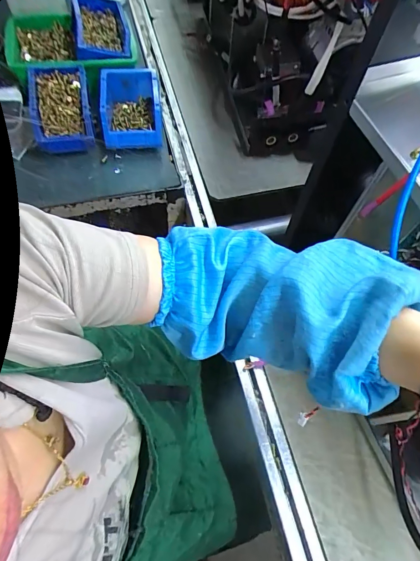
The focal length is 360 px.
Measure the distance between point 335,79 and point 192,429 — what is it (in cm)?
68.3

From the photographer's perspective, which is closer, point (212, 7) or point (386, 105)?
point (386, 105)

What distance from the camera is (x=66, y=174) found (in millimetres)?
649

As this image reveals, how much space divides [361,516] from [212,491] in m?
0.223

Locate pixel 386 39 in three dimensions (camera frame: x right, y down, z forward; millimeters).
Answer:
(148, -202, 302)

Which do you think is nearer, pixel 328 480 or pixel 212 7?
pixel 328 480

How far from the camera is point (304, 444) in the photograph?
0.505 meters

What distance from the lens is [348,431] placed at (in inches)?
20.47

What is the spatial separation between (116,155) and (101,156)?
27 millimetres

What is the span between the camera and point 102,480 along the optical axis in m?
0.273

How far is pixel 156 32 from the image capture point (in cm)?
88.4

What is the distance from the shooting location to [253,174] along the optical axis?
0.719 metres

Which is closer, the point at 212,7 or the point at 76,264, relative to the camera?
the point at 76,264

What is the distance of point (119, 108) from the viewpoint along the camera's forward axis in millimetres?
729

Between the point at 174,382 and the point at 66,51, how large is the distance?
68.9cm

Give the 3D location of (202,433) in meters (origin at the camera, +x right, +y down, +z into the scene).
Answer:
(-0.015, 0.278, 0.656)

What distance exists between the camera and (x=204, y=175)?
2.402 ft

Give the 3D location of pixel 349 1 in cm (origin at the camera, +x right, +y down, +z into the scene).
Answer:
(20.4, -40.8, 52.7)

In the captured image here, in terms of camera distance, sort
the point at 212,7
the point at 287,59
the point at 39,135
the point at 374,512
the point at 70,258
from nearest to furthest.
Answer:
the point at 70,258 → the point at 374,512 → the point at 39,135 → the point at 287,59 → the point at 212,7

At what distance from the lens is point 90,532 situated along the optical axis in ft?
0.829

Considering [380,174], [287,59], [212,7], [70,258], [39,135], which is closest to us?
[70,258]

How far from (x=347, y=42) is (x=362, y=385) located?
68.9 centimetres

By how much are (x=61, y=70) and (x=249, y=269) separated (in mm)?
641
